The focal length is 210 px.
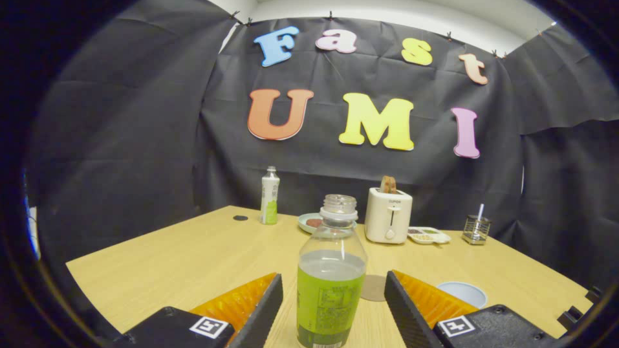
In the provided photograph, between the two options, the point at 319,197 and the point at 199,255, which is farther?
the point at 319,197

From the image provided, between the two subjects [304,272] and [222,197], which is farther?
[222,197]

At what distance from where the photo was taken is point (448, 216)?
2.746 ft

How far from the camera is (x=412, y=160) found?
2.886 ft

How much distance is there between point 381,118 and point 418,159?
0.284 meters

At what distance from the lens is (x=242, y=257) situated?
402 millimetres

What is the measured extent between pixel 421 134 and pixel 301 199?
0.672 metres

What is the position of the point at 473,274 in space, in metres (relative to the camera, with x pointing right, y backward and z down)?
(0.376, -0.314, 0.263)

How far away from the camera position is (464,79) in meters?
0.839

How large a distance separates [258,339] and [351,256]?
0.100 meters

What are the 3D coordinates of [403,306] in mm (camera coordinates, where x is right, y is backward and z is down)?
(52, -87, 87)

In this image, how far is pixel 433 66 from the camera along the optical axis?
2.907 feet

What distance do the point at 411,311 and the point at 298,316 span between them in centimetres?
12.7

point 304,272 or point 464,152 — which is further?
point 464,152

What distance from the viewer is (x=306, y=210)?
36.44 inches

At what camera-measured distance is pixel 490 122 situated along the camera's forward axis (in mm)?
796

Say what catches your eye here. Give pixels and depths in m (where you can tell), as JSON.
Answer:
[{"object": "light wooden table", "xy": [187, 260], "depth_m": 0.340}, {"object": "clear plastic bottle", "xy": [330, 279]}, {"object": "toaster", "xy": [389, 215], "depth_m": 0.561}, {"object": "white wall", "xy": [369, 10]}, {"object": "glass jar", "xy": [475, 229]}]

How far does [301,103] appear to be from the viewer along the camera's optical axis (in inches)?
37.99
